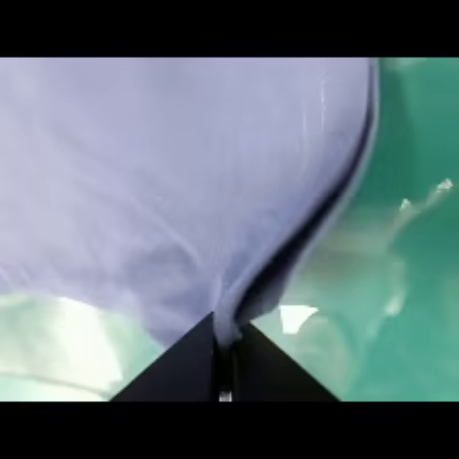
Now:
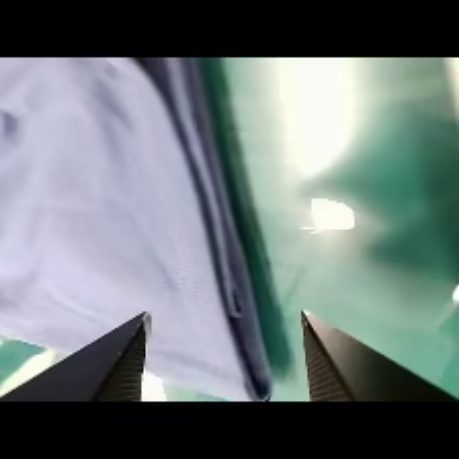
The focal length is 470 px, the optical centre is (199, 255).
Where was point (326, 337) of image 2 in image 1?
on the gripper
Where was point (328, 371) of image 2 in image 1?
on the gripper
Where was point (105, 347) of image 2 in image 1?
on the gripper
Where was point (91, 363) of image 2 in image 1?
on the gripper
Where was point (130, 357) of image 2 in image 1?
on the gripper
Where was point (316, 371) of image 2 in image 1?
on the gripper
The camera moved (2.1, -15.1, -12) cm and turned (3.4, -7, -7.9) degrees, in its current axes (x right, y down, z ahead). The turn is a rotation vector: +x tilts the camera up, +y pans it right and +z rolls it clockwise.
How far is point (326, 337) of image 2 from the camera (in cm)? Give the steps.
In image 1: it moves with the camera, so can't triangulate
Estimated depth ≈ 14.0 cm
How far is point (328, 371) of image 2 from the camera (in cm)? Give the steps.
In image 1: it moves with the camera, so can't triangulate
Estimated depth ≈ 13.5 cm
